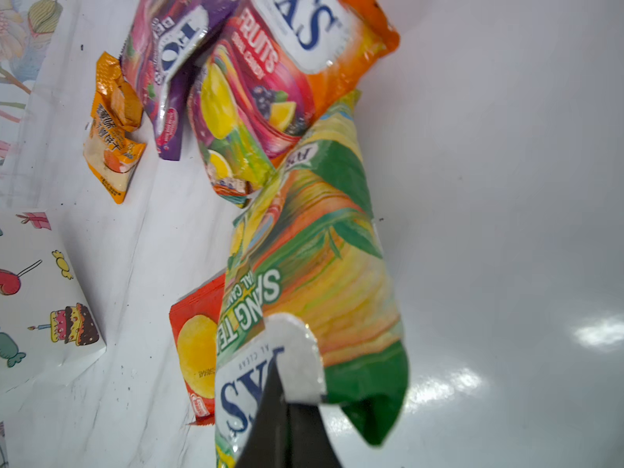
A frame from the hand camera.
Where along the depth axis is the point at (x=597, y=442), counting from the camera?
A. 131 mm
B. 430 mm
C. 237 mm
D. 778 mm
A
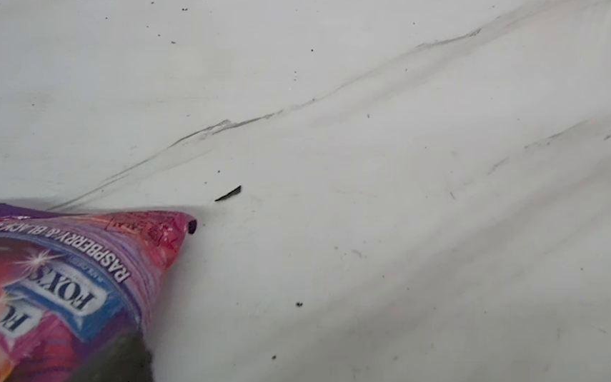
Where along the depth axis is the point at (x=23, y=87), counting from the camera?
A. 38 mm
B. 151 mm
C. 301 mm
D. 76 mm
C
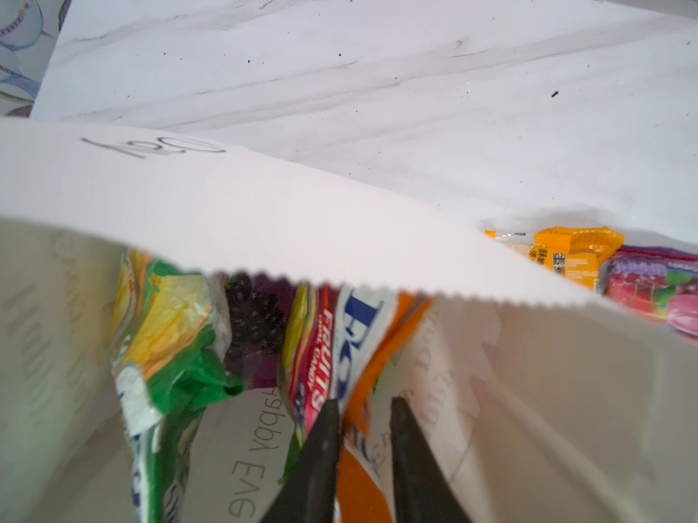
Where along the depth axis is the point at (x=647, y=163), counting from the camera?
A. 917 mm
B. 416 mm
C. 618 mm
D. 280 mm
D
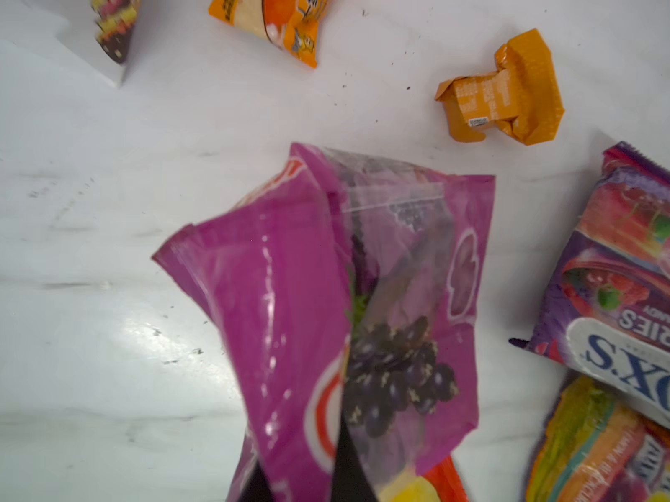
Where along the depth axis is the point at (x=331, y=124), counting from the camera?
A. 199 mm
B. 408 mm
A
